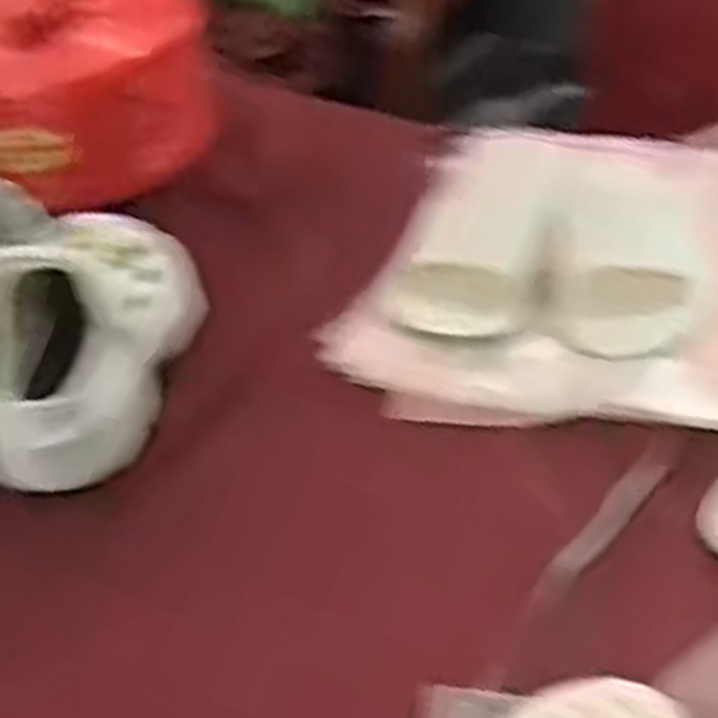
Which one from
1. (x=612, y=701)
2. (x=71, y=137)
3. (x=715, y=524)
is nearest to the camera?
(x=612, y=701)

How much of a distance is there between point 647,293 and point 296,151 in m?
0.418

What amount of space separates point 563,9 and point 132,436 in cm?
153.7

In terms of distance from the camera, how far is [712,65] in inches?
86.17

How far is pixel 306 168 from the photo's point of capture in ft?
3.773

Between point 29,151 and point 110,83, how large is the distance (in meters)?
0.090

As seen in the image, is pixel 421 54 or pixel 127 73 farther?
pixel 421 54

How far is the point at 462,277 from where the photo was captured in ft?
3.022

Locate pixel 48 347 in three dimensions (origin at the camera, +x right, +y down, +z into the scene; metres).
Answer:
(-0.212, -0.007, 0.856)

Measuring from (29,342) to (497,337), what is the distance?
0.329 m

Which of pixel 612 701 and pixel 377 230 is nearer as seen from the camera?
pixel 612 701

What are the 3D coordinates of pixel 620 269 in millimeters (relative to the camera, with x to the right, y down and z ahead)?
(185, -62, 872)

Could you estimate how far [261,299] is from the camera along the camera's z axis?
1.017 m

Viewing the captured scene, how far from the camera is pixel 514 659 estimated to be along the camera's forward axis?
0.694 metres

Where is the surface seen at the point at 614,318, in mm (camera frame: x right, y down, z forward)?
(183, -28, 879)

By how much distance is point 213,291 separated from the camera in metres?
1.015

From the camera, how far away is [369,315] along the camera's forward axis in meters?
0.902

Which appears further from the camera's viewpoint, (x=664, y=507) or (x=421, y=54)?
(x=421, y=54)

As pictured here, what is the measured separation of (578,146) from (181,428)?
0.411m

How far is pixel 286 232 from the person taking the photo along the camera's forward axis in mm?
1096

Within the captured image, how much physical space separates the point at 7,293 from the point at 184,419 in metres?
0.145

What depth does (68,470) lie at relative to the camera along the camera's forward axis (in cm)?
81.6

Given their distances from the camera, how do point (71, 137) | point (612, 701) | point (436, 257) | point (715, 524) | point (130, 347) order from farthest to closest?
point (71, 137)
point (436, 257)
point (130, 347)
point (715, 524)
point (612, 701)
